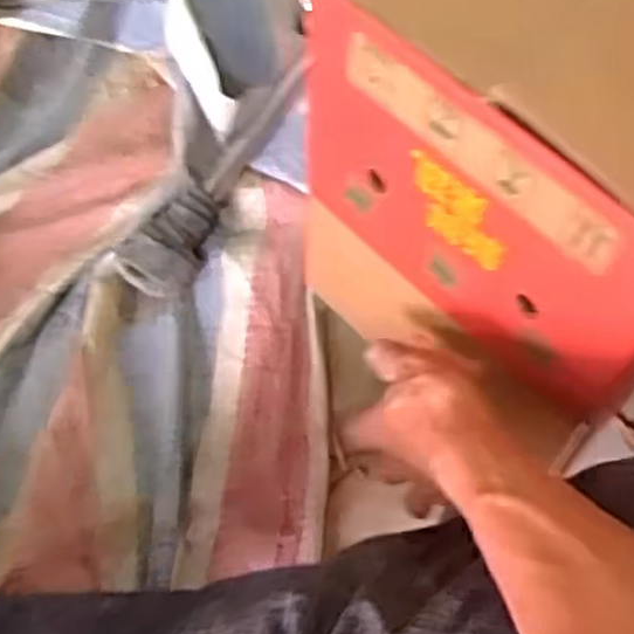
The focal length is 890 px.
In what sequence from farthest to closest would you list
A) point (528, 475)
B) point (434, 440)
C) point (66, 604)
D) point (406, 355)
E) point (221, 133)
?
point (221, 133) > point (66, 604) > point (406, 355) > point (434, 440) > point (528, 475)

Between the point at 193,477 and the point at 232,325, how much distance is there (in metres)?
0.118

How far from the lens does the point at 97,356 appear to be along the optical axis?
2.457ft

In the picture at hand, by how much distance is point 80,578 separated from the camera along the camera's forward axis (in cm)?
64.2

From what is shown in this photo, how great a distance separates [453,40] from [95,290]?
425 millimetres

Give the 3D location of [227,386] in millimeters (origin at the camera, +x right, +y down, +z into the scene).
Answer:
(-67, 52, 726)

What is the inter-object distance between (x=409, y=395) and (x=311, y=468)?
0.813 feet

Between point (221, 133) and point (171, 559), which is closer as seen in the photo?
point (171, 559)

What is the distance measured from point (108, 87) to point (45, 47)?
0.230ft

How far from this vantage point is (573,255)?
0.434m

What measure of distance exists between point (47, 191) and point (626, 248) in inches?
21.82

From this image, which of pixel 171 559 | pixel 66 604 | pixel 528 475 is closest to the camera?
pixel 528 475

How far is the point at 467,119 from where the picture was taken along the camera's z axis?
16.98 inches

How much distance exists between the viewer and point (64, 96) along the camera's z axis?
2.801ft

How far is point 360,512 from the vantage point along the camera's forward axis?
2.386ft

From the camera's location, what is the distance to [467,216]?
48.6cm

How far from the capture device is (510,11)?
44.4 centimetres

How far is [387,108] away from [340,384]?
0.319m

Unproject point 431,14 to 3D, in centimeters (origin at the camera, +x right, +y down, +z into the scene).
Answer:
(5.8, -15.5, 44.1)

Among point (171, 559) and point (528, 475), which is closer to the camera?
point (528, 475)

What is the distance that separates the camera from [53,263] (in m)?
0.790

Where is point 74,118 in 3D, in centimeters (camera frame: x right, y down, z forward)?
(-22.2, -18.6, 85.4)

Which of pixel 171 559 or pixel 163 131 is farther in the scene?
pixel 163 131
